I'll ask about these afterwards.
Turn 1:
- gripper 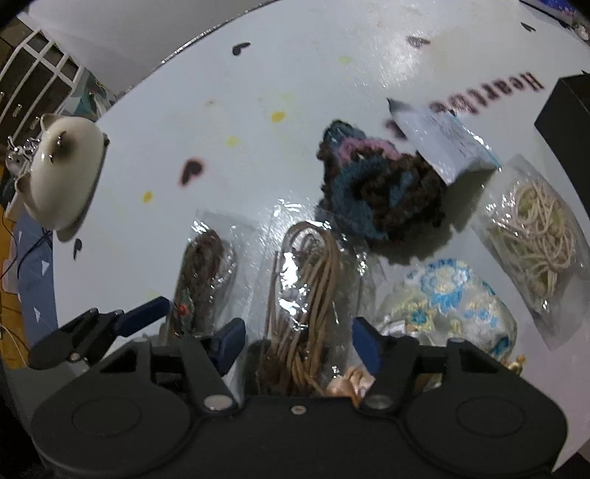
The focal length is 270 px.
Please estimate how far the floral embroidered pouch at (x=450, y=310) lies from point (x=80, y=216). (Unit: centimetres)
Around 44.2 centimetres.

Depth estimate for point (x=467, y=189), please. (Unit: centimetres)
Around 17.6 centimetres.

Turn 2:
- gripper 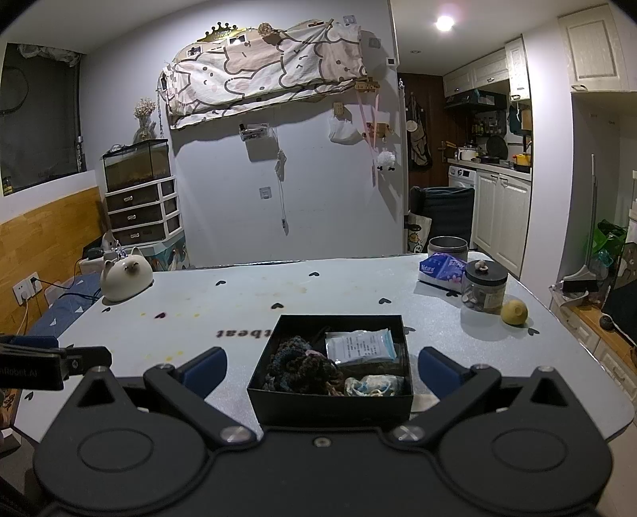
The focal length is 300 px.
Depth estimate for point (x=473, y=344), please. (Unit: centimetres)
Around 46.3 centimetres.

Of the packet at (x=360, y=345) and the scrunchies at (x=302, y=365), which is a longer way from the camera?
The packet.

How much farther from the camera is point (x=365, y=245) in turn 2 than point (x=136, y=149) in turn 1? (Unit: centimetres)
117.4 centimetres.

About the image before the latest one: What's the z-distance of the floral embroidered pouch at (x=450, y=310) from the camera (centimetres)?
Around 13.2 centimetres.

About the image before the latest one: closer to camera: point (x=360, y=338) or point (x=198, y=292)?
Point (x=360, y=338).

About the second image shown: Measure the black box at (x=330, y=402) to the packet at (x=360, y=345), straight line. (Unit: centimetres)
Around 12.0 centimetres.

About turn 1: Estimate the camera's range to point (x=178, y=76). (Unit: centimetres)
Around 30.3 centimetres.

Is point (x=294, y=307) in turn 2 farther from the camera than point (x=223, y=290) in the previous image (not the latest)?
Yep.

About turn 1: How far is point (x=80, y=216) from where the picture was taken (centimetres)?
Around 29.9 centimetres.

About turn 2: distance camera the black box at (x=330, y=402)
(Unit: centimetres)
Around 31.0 centimetres.

